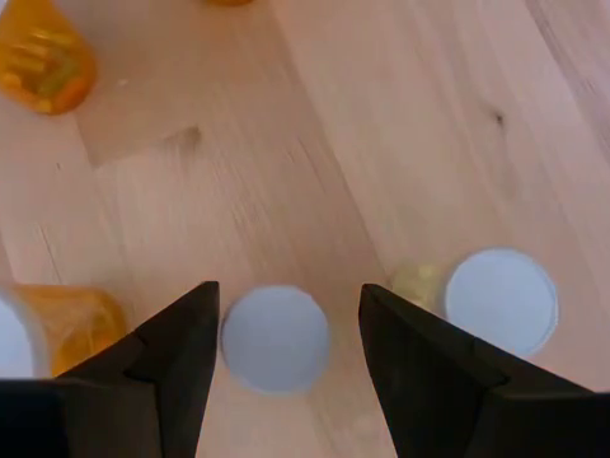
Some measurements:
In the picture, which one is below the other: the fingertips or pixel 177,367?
Pixel 177,367
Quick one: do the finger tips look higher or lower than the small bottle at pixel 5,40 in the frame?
Lower
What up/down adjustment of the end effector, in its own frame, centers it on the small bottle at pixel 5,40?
Up by 6.9 cm
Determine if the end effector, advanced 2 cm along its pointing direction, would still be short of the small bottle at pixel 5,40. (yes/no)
Yes
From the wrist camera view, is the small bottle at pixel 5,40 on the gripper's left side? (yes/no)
Yes
